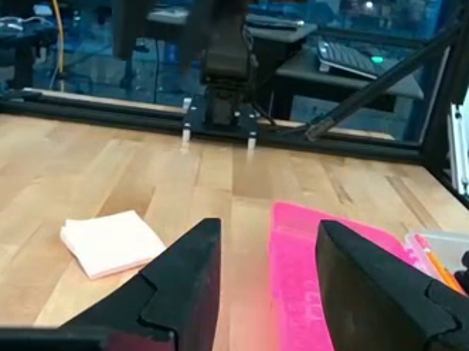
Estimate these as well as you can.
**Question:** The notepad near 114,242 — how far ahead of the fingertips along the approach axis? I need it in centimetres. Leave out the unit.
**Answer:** 27.4

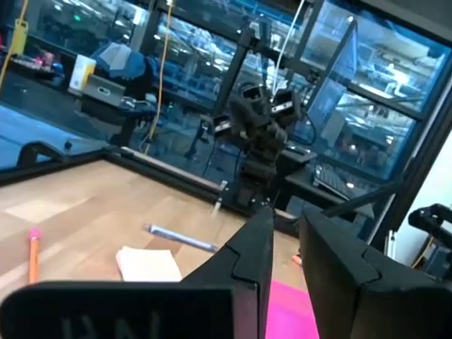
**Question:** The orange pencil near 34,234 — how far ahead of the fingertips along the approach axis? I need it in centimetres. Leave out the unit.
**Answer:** 24.2

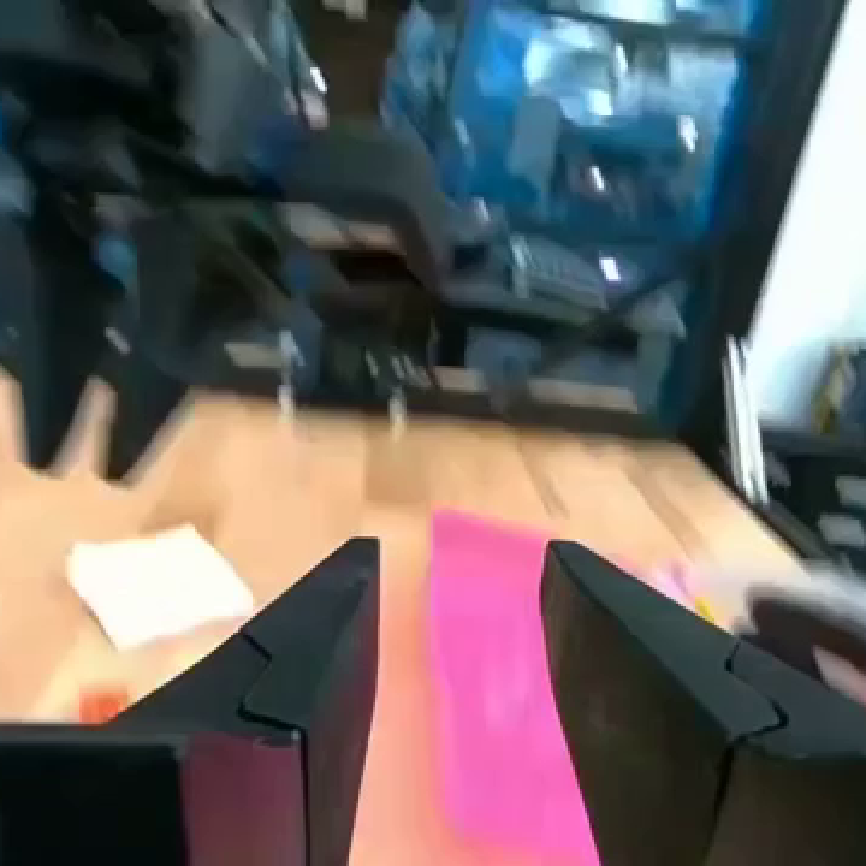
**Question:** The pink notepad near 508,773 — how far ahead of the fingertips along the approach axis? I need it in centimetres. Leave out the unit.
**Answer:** 16.2

